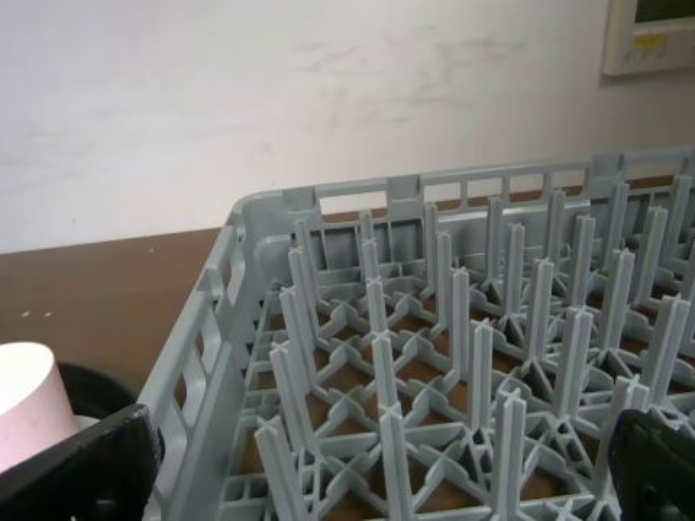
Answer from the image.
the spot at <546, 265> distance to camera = 31 centimetres
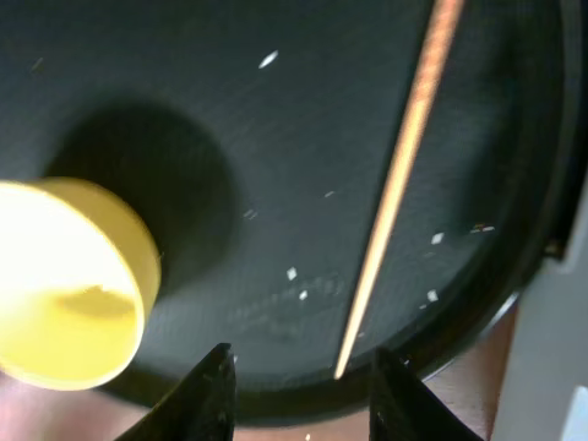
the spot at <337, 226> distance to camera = 22 centimetres
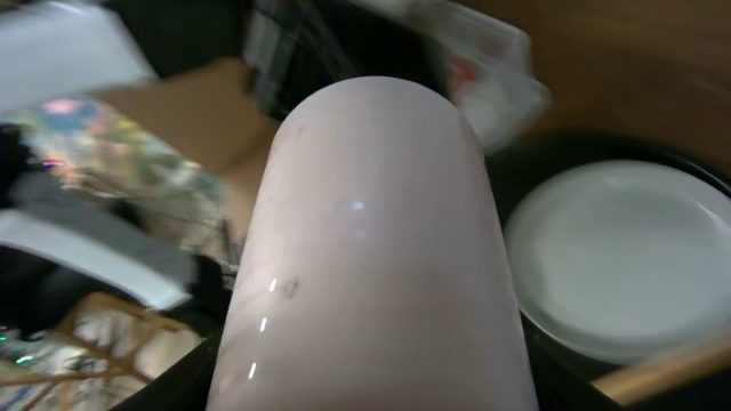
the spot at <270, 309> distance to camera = 7 centimetres
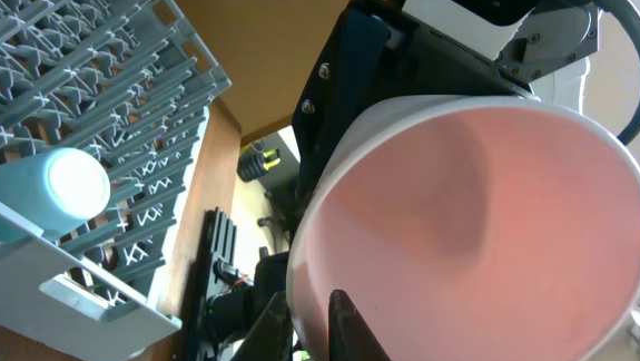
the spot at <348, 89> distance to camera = 16 centimetres
